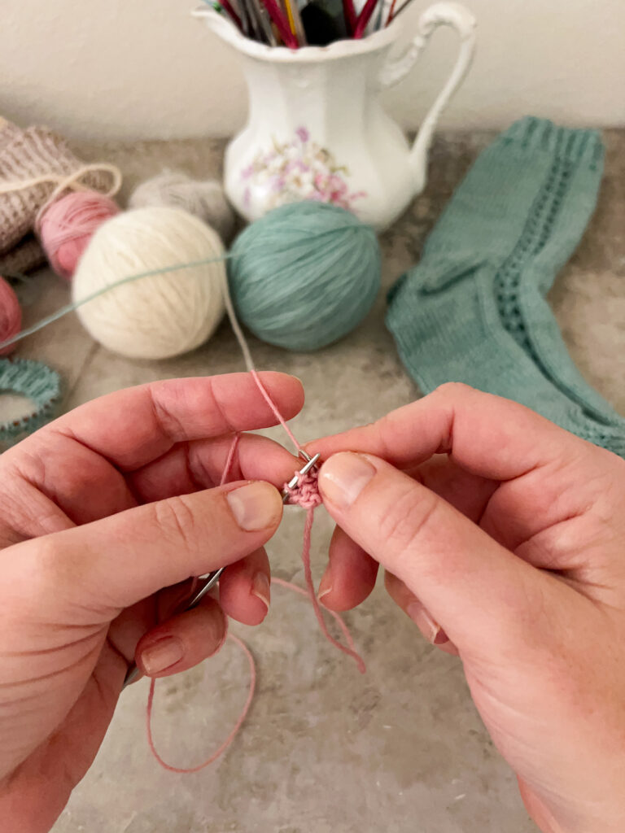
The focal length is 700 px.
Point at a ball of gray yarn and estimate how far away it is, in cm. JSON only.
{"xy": [187, 199], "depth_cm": 42.5}
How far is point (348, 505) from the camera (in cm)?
26.0
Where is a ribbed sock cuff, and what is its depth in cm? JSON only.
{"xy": [554, 140], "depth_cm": 47.3}
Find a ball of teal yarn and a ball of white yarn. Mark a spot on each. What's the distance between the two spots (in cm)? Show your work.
Ball of teal yarn: at (305, 275), depth ≈ 38.0 cm
Ball of white yarn: at (158, 296), depth ≈ 37.6 cm
Gap across the image ≈ 8.0 cm
Depth gap = 38.0 − 37.6 = 0.4 cm
Total distance = √(gap across the image² + depth gap²) = √(8.0² + 0.4²) = 8.0 cm
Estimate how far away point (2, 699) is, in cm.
23.9
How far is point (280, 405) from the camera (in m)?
0.30
